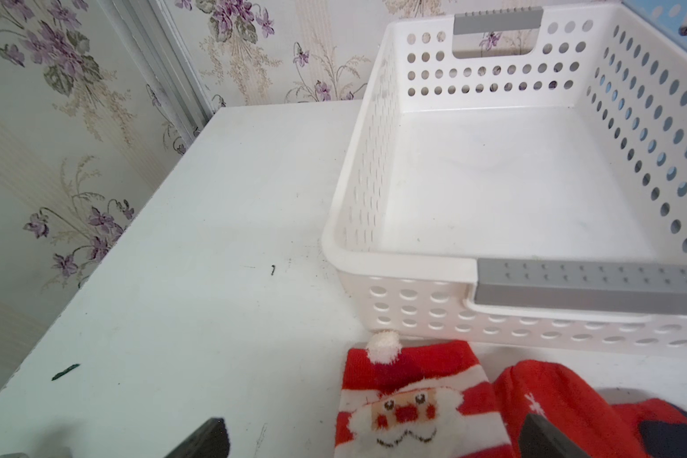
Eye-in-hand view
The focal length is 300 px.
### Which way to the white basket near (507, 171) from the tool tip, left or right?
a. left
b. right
b

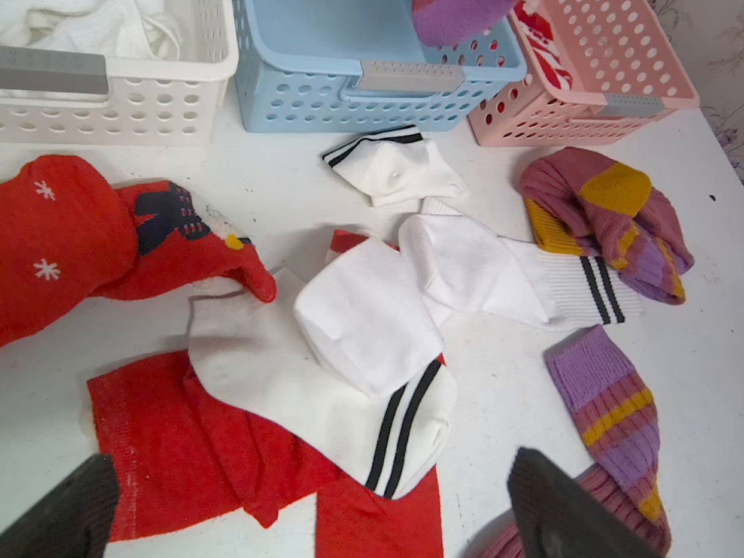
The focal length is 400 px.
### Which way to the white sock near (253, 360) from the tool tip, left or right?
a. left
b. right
a

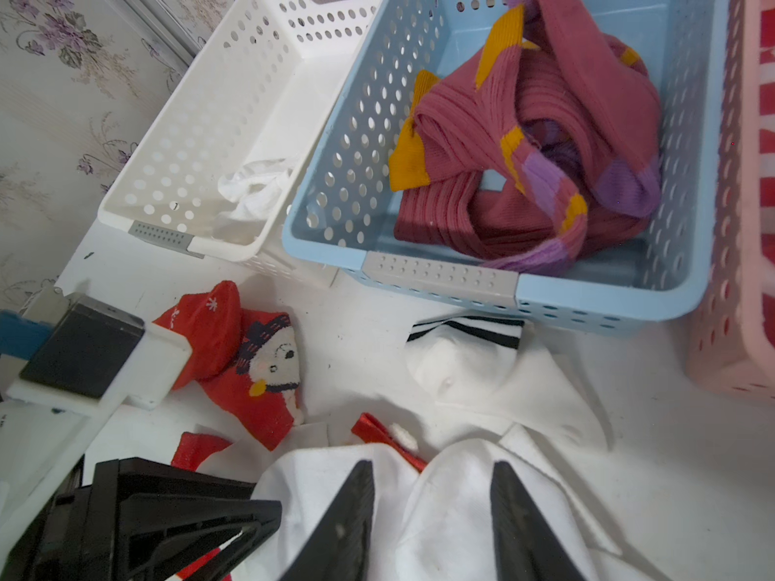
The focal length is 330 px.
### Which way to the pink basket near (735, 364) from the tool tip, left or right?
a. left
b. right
b

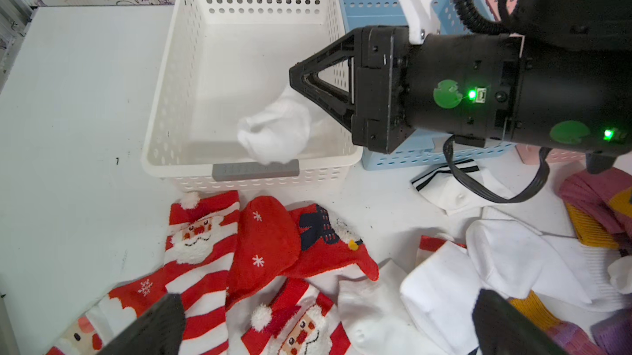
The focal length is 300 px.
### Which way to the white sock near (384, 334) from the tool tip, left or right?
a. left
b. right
b

